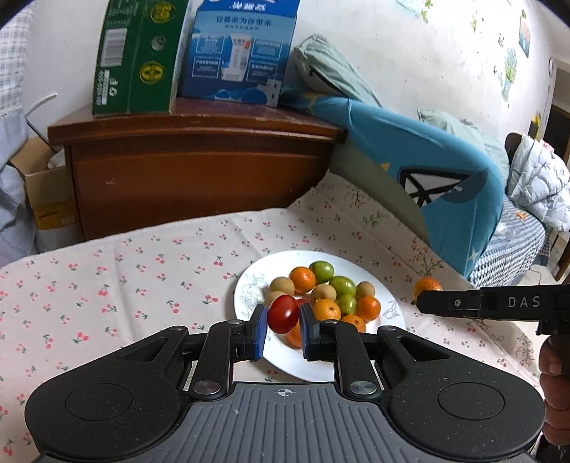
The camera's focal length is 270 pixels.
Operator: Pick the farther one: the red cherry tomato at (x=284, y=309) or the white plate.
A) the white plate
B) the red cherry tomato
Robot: A
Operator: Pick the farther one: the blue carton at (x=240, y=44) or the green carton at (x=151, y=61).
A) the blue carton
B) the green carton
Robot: A
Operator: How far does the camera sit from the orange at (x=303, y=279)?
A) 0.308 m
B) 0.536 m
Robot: A
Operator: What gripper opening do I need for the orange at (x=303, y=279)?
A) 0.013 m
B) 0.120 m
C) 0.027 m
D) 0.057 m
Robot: C
